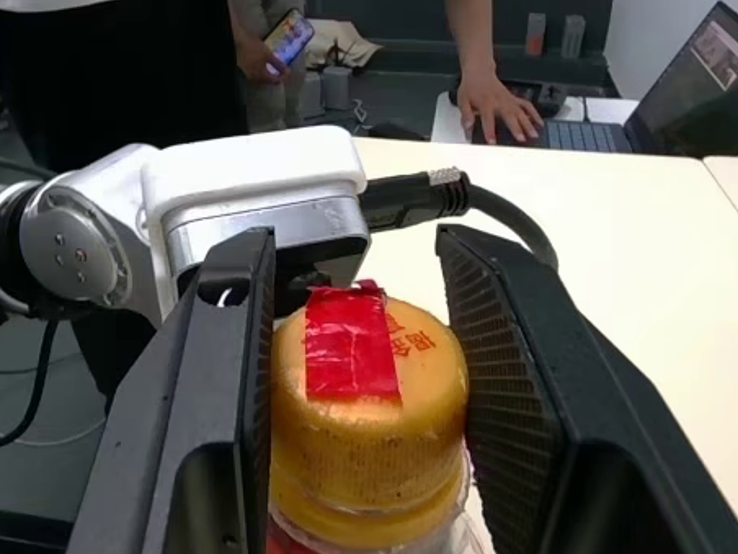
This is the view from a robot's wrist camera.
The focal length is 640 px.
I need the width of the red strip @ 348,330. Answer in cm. Maybe 1.2 cm.
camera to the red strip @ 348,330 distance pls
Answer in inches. Close to 3.6 in.
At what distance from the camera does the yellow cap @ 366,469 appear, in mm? 81 mm, roughly.
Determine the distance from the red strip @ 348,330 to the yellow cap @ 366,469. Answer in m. Looks like 0.019 m.
